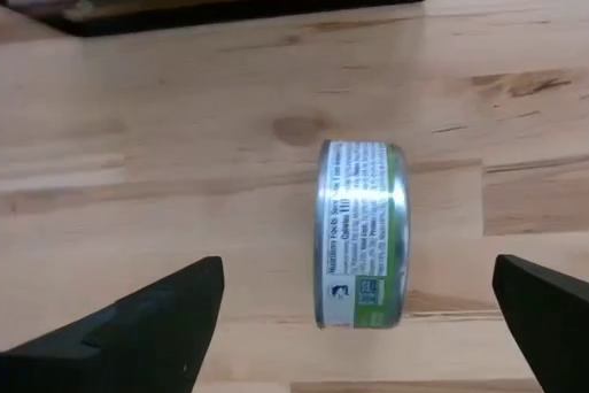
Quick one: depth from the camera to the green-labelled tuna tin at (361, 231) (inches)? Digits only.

5.3

